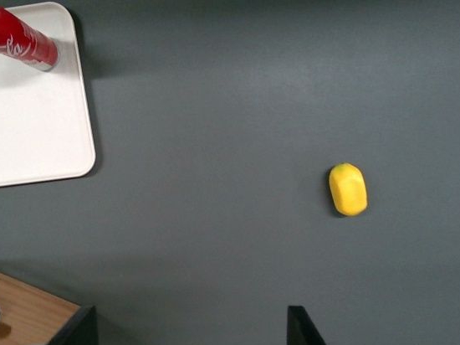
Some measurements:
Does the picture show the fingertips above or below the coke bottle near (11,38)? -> below
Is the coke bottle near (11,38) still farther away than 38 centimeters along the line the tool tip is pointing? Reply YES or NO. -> NO
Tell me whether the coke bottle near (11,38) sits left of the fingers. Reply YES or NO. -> YES
